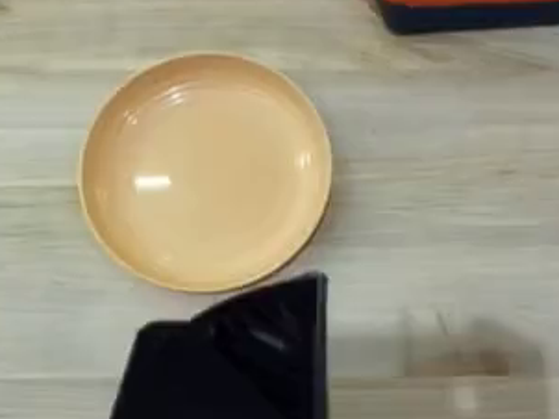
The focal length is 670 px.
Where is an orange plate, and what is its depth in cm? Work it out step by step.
Position in the image: (206, 158)
Opposite edges: (93, 128), (318, 218)
Apparent size = √((318 − 93)² + (218 − 128)²) = 242 px
Real size ≈ 17.3 cm
Distance from the camera = focal length × real size / apparent size = 670 × 17.3 / 242 = 47.9 cm
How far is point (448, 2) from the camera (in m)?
0.48
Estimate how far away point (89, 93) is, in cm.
50.9
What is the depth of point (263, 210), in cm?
48.7
